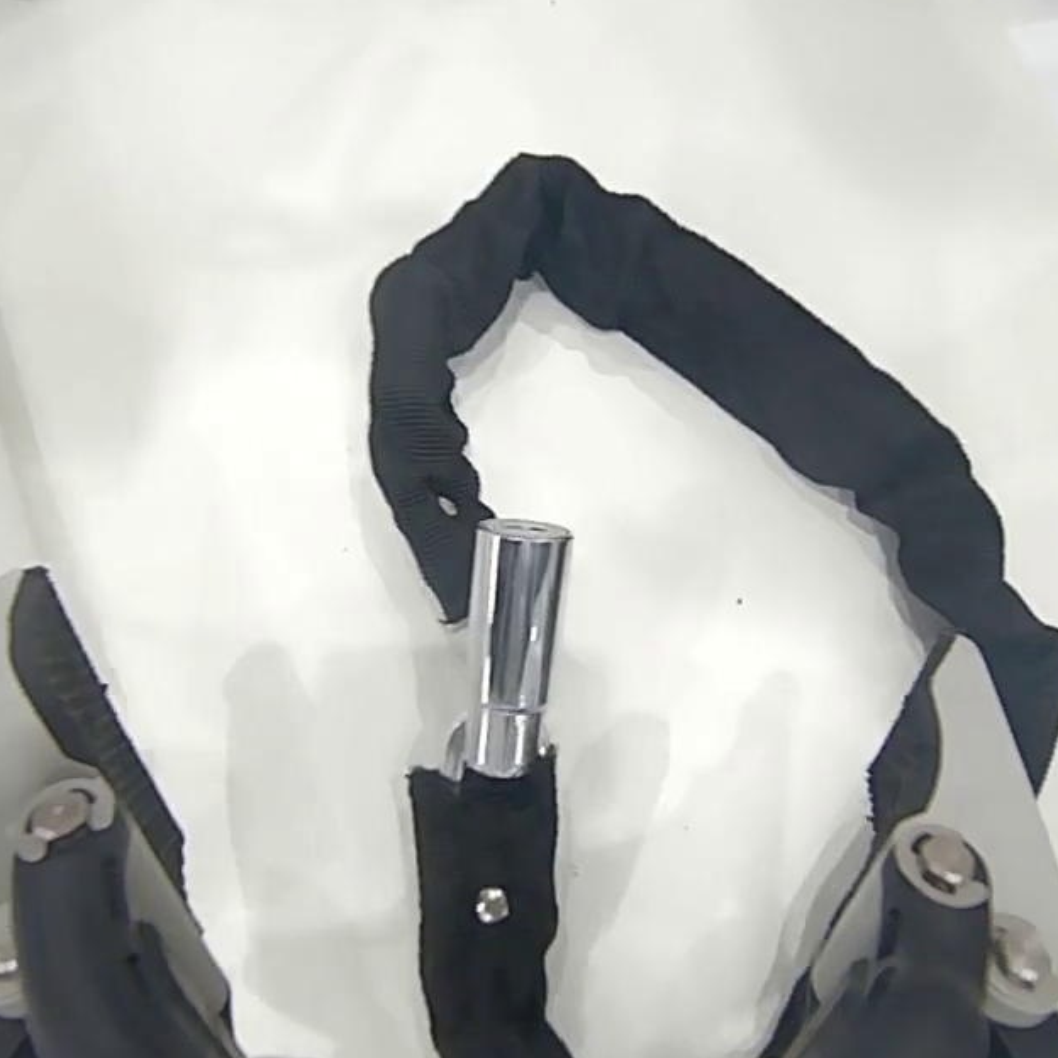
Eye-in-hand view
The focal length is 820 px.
The actual length of the cylinder @ (519,558) is close to 0.049 m.
The cylinder @ (519,558) measures 0.016 m across.
Seen from the camera, the cylinder @ (519,558) lies at a depth of 0.149 m.
